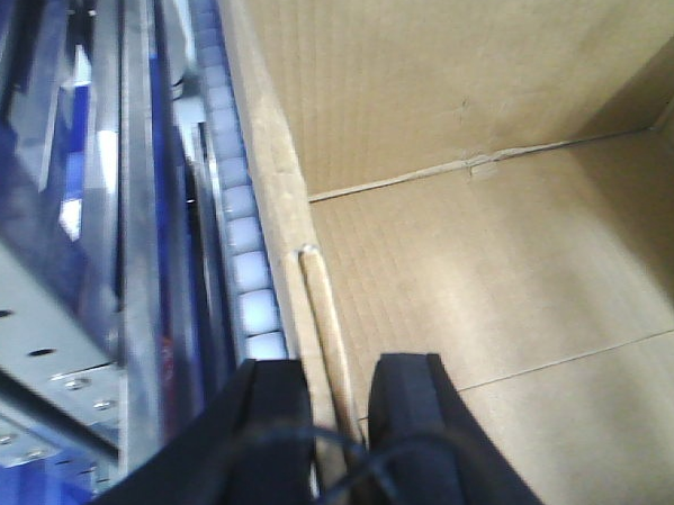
Q: Report the point-to-point distance between the carton at pixel (491, 268) and pixel (608, 90). (Unit: cm) Digits only.
A: 13.5
Q: Camera-to-pixel (499, 246) range in cm? Digits only.
A: 35.2
Q: In this picture, how far from the camera is pixel (482, 465) in cm? Digits only.
A: 8.1
Q: How far back from the lens is the carton at pixel (491, 268) in cm? Digits only.
A: 34.6
Q: Judging from the image, how far is pixel (60, 366) from pixel (482, 465) in cm? Digits only.
A: 28.0
Q: Which one's further back, pixel (282, 384) or pixel (517, 312)?
A: pixel (517, 312)
Q: Pixel (60, 366) is how far from the camera in cm? Digits only.
A: 30.2
